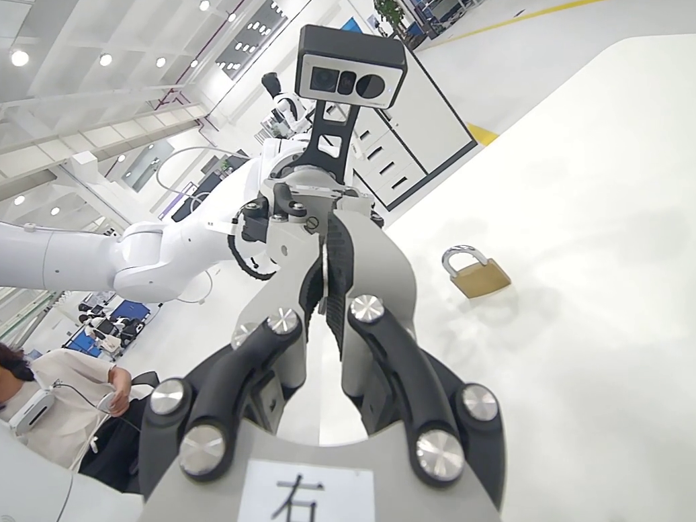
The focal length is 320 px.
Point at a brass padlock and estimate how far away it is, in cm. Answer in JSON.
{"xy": [477, 275], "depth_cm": 30.6}
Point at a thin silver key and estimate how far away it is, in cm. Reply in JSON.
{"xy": [324, 269], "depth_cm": 11.4}
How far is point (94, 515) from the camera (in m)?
0.308
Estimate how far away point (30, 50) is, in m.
3.402
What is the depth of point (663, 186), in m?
0.244
